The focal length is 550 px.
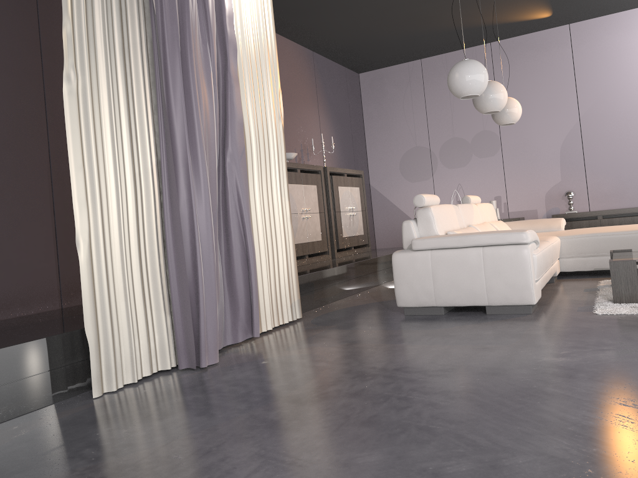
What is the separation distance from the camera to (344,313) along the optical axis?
4205mm

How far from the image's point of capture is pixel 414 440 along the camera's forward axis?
5.50 feet

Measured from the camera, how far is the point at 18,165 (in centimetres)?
350

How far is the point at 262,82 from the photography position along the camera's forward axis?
13.0ft

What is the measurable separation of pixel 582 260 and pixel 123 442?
434 centimetres

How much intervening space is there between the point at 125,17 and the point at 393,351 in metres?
2.22

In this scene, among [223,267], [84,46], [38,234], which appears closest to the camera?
[84,46]

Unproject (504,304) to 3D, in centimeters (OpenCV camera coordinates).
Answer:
(120, 59, 355)

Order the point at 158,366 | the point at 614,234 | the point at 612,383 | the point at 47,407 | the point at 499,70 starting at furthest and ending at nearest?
the point at 499,70 → the point at 614,234 → the point at 158,366 → the point at 47,407 → the point at 612,383

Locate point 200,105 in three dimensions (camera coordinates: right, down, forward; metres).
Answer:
(-0.66, -0.59, 3.07)

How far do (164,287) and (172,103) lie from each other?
982mm

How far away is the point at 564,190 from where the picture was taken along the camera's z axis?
7232 mm

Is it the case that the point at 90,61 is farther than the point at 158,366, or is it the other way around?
the point at 158,366

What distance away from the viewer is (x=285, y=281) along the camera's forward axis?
400cm

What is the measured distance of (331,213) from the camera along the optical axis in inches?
252

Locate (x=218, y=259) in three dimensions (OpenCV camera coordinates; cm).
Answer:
(-57, 27, 315)

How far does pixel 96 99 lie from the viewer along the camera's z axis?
2.65m

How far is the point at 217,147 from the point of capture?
326 cm

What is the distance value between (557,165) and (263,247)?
504cm

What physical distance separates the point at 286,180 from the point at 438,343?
1.75m

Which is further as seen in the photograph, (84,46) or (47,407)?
(84,46)

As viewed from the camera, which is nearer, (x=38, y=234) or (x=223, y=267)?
(x=223, y=267)

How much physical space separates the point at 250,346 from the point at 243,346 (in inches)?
1.9
